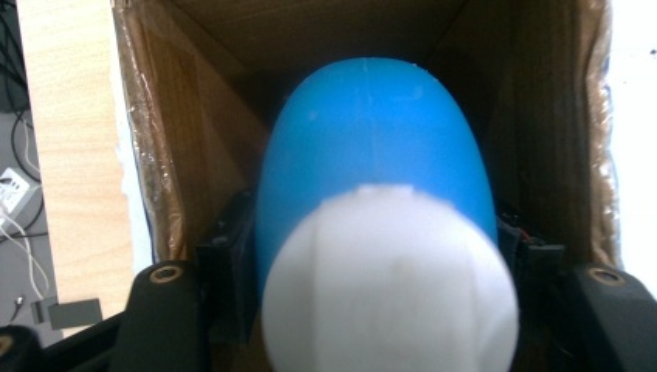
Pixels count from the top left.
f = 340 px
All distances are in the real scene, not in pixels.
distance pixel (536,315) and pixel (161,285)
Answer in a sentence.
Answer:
Pixel (536,315) and pixel (161,285) sit about 7.6 centimeters from each other.
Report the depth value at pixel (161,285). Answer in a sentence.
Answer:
Seen from the camera, pixel (161,285) lies at a depth of 6.2 centimeters.
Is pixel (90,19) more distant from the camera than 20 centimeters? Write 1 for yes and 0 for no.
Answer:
1
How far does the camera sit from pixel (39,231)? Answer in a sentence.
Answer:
The z-distance from the camera to pixel (39,231) is 86.7 centimeters.
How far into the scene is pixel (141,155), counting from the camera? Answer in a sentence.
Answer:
Pixel (141,155) is at a depth of 6.2 centimeters.
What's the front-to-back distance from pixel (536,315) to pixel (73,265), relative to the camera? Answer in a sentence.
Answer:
The depth gap between pixel (536,315) and the farther pixel (73,265) is 19.1 centimeters.
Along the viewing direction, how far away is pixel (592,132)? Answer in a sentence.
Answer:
The range from the camera to pixel (592,132) is 5.7 centimeters.
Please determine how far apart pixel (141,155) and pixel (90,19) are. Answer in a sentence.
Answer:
The estimated distance from pixel (90,19) to pixel (141,155) is 26.5 centimeters.
